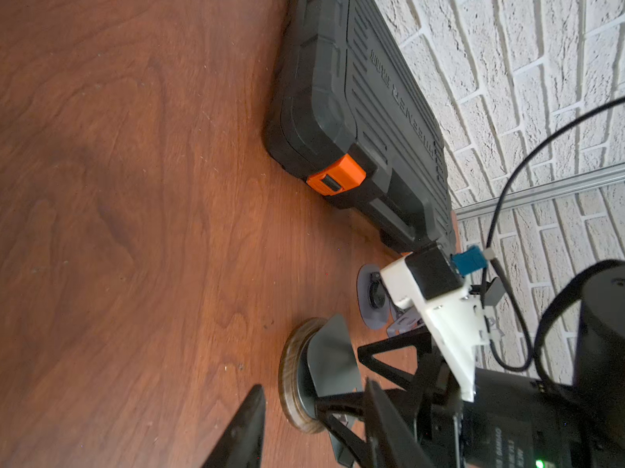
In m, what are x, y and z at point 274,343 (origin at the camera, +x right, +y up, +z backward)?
(-0.033, -0.088, -0.224)

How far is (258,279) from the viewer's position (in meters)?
0.227

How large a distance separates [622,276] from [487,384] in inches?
3.87

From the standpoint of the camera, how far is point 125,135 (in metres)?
0.177

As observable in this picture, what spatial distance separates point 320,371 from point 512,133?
66.9 cm

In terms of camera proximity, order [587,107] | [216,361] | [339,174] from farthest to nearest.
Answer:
[587,107] → [339,174] → [216,361]

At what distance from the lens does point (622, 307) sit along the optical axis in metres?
0.126

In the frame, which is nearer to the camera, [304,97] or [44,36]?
[44,36]

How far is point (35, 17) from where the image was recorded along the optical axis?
15.7 centimetres

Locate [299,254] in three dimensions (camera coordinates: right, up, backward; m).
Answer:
(-0.013, -0.020, -0.271)

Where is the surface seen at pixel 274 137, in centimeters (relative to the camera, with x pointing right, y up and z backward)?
(-3.5, 8.3, -24.6)

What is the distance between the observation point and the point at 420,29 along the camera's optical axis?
17.03 inches

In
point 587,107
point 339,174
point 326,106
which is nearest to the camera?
point 326,106

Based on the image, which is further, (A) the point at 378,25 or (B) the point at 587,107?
(B) the point at 587,107

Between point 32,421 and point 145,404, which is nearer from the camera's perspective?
point 32,421

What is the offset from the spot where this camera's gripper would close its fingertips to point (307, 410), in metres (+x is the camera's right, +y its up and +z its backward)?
(-0.006, -0.087, -0.126)

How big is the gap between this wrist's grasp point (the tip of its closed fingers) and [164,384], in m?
0.119

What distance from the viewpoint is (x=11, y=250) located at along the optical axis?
0.421 feet

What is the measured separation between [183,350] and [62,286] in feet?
0.239

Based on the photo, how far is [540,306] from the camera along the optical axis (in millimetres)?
676

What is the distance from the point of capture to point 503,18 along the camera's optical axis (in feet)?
1.349

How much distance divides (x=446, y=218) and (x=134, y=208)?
422 mm

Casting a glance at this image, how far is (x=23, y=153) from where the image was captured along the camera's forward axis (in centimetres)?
14.0

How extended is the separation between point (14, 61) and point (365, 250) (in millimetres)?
341

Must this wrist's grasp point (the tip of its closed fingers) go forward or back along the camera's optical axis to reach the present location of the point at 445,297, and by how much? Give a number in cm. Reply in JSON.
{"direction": "forward", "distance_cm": 8.1}

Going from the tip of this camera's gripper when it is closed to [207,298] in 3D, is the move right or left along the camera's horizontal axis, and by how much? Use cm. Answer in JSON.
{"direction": "left", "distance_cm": 7.8}

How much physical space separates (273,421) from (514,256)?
2.701ft
